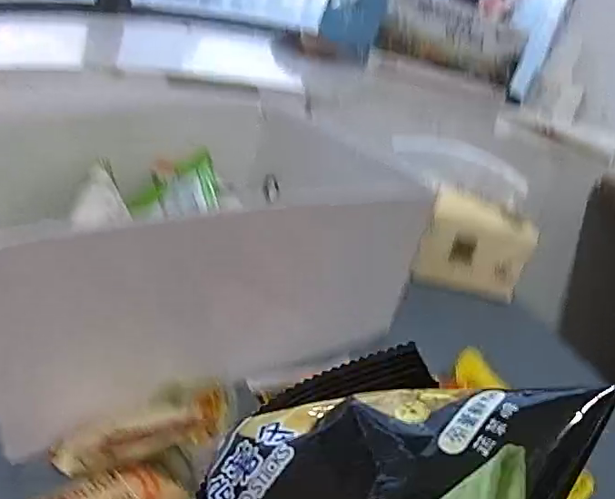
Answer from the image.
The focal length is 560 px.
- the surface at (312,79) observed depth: 0.615 metres
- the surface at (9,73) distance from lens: 0.422 metres
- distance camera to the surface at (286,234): 0.289 metres
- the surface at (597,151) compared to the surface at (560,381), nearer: the surface at (560,381)
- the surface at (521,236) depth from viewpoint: 0.488 metres
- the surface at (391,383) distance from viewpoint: 0.131 metres
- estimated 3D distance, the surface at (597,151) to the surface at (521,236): 0.418 metres
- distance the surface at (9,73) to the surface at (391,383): 0.448 metres
